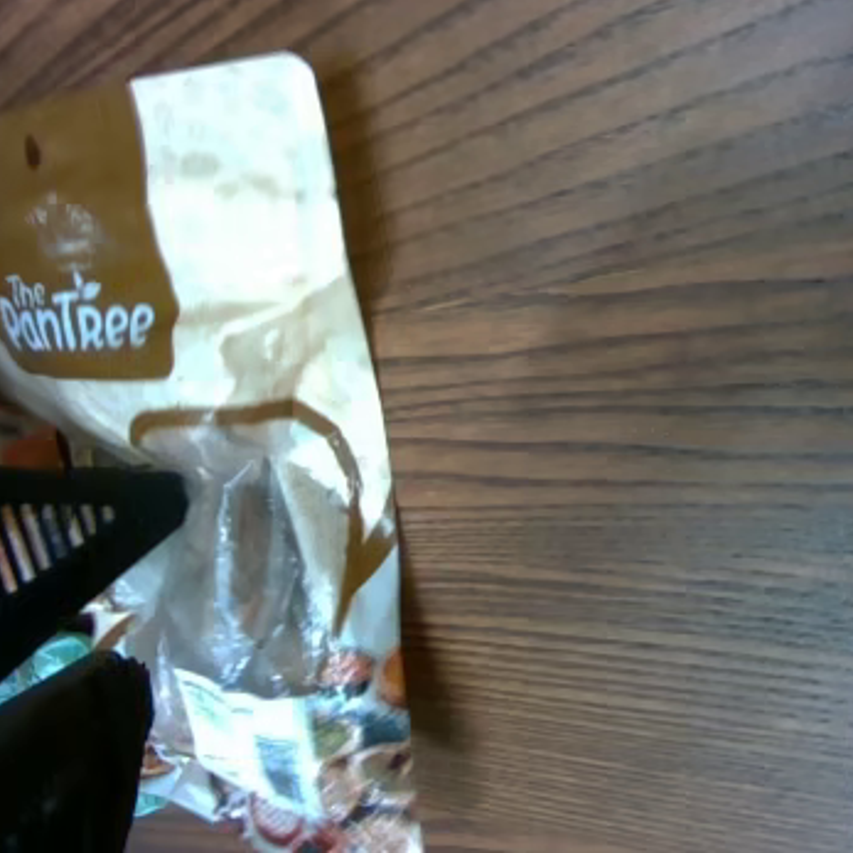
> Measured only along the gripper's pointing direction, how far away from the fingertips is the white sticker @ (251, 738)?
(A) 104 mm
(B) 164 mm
(A) 104 mm
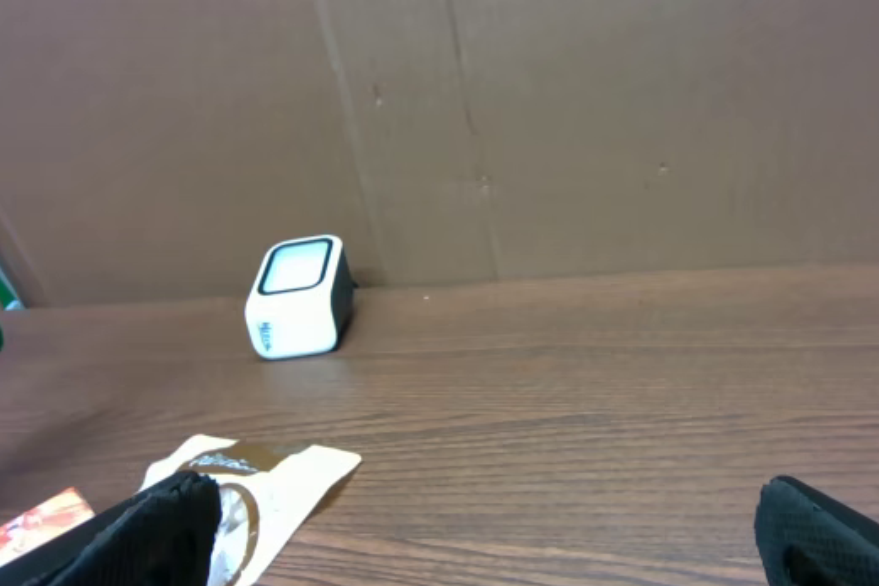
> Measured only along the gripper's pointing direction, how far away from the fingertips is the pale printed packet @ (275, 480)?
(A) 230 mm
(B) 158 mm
(A) 230 mm
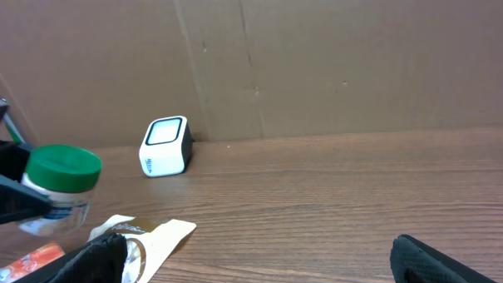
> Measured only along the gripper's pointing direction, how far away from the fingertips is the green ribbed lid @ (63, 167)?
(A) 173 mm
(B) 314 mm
(A) 173 mm
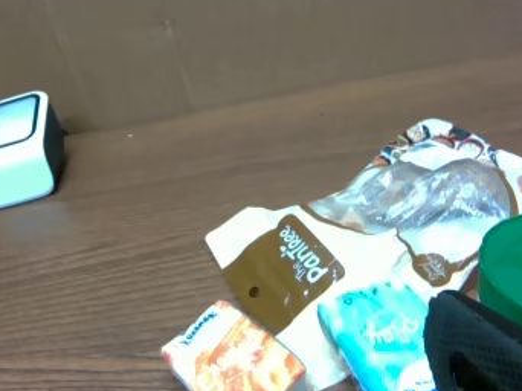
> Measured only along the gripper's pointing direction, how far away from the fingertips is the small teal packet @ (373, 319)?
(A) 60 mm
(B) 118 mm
(B) 118 mm
